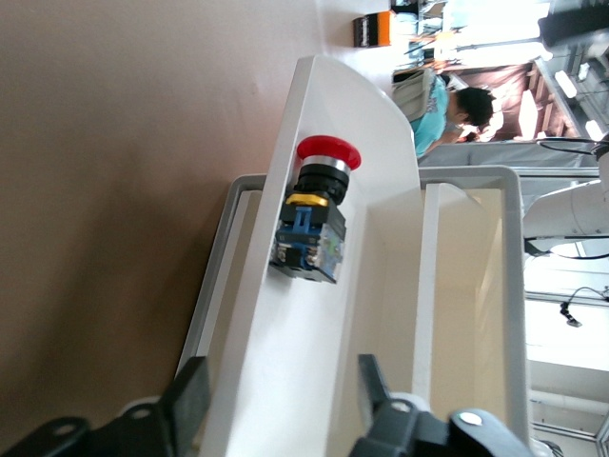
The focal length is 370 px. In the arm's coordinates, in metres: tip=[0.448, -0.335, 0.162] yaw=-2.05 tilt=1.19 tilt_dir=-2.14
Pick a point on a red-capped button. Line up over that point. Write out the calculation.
Red-capped button: at (318, 145)
Going straight down, the gripper lands at: (36, 319)
Error right in the picture: about 0.071 m
Error up in the picture: about 0.102 m
Picture right, in the arm's axes = (cos(yaw), sin(yaw)) = (cos(-2.05), sin(-2.05)) = (-0.461, -0.887)
Picture up, in the arm's axes = (-sin(yaw), cos(yaw)) = (0.887, -0.461)
Move = error right * picture right + error up * picture up = 0.071 * (-0.461, -0.887) + 0.102 * (0.887, -0.461) = (0.058, -0.110) m
New position = tip + move = (0.448, -0.335) + (0.058, -0.110) = (0.506, -0.445) m
Length of the move = sqrt(0.058^2 + (-0.110)^2) = 0.124 m
Lined up to begin with (within 0.02 m)? 0.124 >= 0.02, so no
